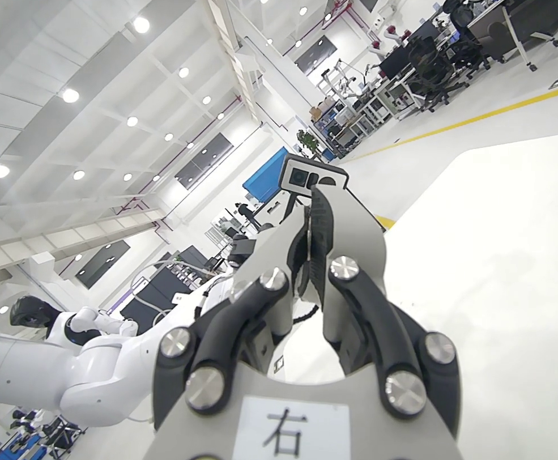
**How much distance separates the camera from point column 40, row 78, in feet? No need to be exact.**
11 feet

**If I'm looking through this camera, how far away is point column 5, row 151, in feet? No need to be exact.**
13 feet

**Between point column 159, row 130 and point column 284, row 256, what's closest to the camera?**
point column 284, row 256

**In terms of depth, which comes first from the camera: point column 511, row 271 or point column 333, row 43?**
point column 511, row 271

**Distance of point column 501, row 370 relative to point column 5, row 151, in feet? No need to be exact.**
19 feet

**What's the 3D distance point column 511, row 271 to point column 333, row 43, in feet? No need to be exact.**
25 feet

